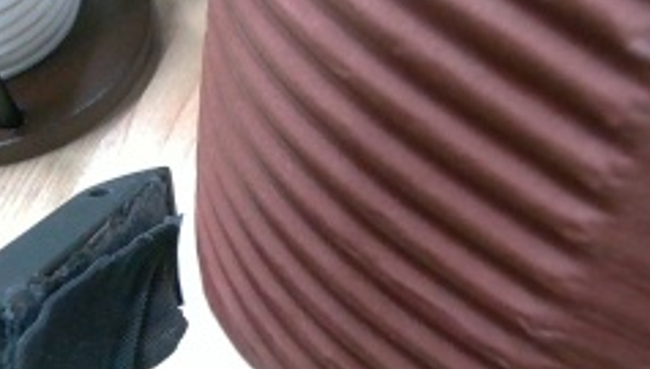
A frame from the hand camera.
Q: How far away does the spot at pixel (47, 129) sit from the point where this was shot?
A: ~192 mm.
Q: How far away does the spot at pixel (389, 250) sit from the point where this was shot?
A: ~49 mm.
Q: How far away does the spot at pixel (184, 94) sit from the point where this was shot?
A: ~216 mm.
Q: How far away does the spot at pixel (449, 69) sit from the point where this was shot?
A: ~42 mm.
